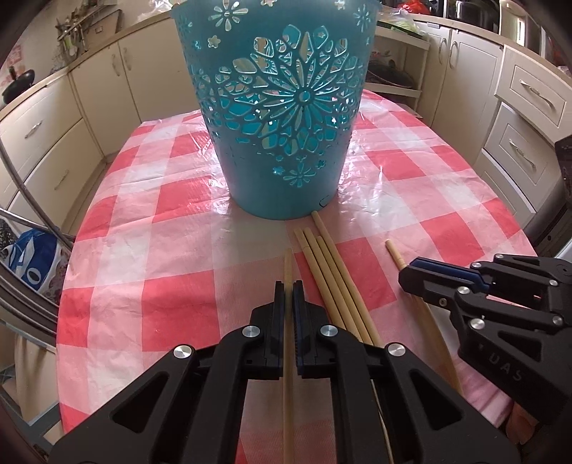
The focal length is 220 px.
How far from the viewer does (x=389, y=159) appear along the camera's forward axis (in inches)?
8.81

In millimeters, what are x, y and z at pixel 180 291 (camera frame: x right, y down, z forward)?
(-72, 40, 135)

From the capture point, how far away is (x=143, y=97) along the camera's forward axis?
82.4 centimetres

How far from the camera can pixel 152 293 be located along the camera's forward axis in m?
0.132

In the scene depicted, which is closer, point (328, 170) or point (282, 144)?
point (282, 144)

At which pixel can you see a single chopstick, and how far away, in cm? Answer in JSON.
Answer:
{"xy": [288, 263], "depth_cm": 14.7}

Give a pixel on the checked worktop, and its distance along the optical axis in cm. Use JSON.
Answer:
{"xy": [150, 257], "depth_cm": 15.1}

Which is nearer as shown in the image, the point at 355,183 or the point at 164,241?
the point at 164,241

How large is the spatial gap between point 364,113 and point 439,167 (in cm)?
15.1

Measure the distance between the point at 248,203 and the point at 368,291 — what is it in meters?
0.109

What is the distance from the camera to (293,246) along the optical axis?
0.516 ft

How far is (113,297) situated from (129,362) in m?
0.055

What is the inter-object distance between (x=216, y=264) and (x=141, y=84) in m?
1.215

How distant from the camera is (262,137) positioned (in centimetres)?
11.1

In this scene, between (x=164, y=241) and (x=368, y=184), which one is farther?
(x=368, y=184)

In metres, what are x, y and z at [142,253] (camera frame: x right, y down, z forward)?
(-0.116, 0.017, 0.153)

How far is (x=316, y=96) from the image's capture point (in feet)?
0.305

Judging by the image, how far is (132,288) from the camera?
133mm

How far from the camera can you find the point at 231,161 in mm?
136

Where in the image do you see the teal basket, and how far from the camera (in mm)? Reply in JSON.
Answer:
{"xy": [282, 117], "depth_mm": 100}
